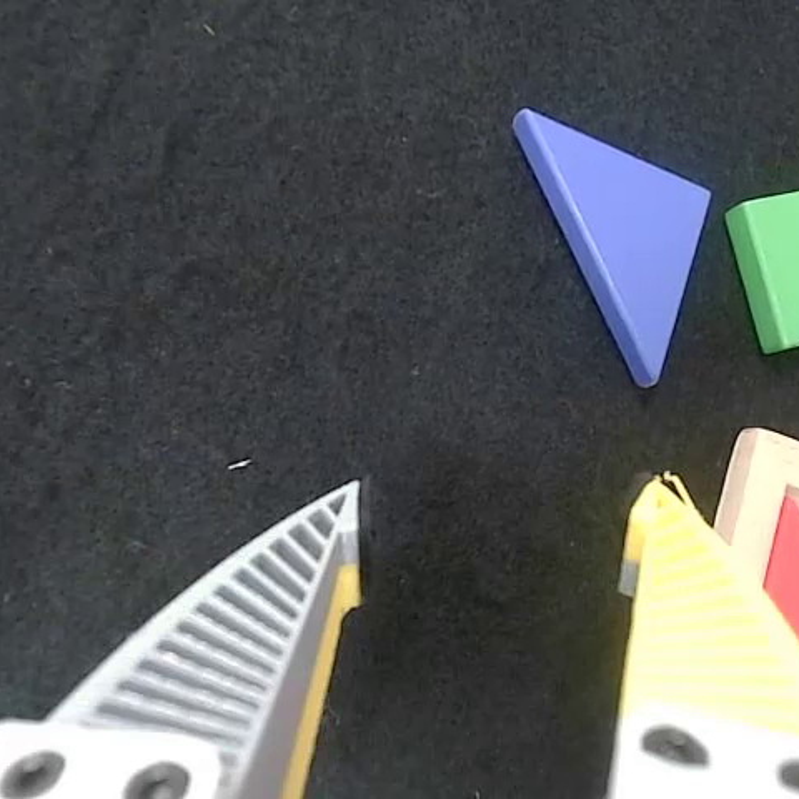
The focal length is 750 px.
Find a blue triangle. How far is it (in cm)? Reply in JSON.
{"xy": [623, 233], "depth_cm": 16.8}
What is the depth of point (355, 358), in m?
0.16
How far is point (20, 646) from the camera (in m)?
0.14
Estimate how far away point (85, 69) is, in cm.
15.4
